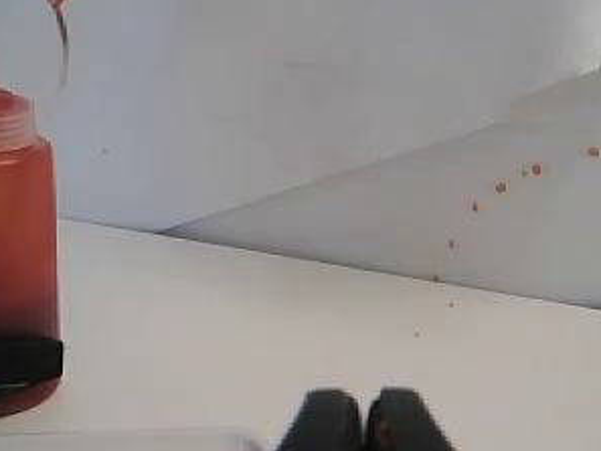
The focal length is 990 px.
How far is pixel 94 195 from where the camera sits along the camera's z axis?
837 mm

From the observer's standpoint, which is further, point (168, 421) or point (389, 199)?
point (389, 199)

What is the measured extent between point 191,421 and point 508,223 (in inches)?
10.64

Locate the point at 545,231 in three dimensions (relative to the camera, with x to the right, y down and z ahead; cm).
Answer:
(16.9, 0.4, 67.9)

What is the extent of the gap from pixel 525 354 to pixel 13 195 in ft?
1.062

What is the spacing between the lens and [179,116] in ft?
2.527

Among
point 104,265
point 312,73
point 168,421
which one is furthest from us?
point 104,265

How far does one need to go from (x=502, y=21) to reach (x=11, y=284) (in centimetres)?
32.7

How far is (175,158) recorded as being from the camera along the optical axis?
0.787m

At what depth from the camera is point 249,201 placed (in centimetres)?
77.3

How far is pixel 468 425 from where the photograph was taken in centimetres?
53.9

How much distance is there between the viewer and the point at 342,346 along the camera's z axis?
0.634 metres

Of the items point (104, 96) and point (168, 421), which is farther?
point (104, 96)

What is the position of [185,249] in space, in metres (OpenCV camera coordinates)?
(-0.092, 0.019, 0.801)

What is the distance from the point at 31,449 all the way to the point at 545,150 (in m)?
0.370

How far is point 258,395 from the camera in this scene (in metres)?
0.578

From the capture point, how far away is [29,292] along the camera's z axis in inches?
19.79

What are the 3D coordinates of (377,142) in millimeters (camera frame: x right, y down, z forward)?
(54, -59, 702)

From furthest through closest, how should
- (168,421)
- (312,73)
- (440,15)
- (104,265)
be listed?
1. (104,265)
2. (312,73)
3. (440,15)
4. (168,421)

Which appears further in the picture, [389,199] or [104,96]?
[104,96]

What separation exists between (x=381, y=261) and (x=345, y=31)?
6.89 inches

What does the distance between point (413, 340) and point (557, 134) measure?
6.53 inches

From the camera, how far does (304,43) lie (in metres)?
0.697
